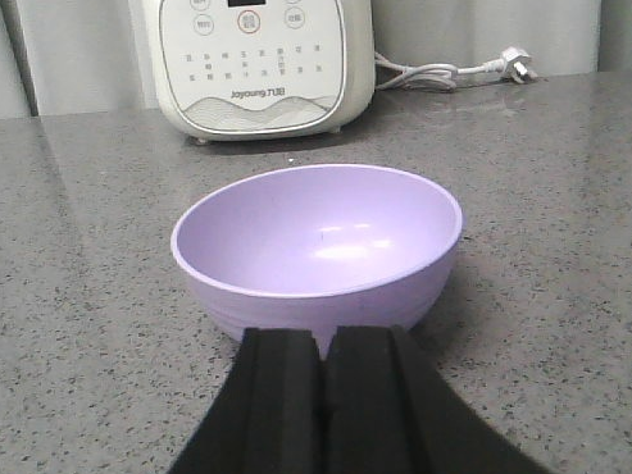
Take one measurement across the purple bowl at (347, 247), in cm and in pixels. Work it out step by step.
Physical span ≈ 12.1 cm
Opposite edges: (195, 294), (461, 212)
Span in pixels = √((461 − 195)² + (294 − 212)²) = 278 px
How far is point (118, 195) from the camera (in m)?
0.50
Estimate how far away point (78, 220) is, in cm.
46.2
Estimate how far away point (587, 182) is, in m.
0.45
